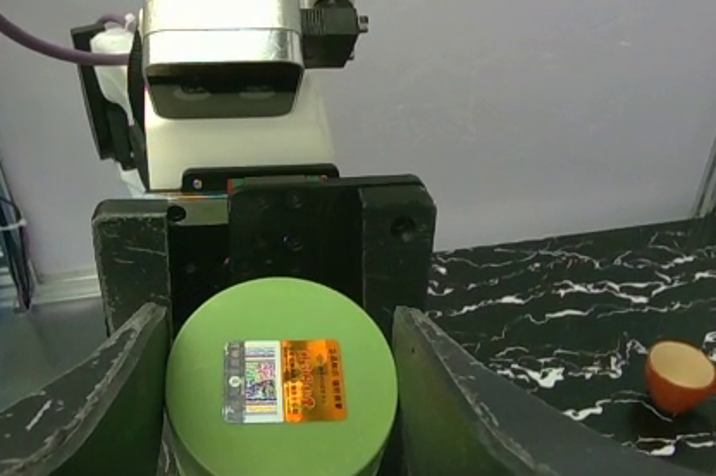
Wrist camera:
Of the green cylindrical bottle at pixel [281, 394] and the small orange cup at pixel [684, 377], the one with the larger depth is the small orange cup.
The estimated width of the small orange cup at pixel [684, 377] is 6.4 centimetres.
